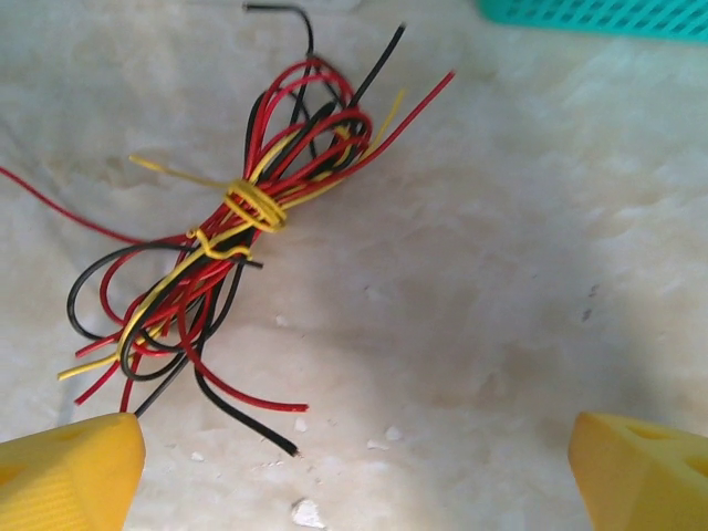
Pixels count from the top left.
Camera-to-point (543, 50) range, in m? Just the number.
0.269
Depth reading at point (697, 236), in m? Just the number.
0.239
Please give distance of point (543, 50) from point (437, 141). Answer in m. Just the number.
0.093
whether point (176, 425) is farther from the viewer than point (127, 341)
yes
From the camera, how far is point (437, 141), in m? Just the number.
0.257
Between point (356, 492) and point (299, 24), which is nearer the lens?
point (356, 492)
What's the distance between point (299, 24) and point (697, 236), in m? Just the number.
0.269
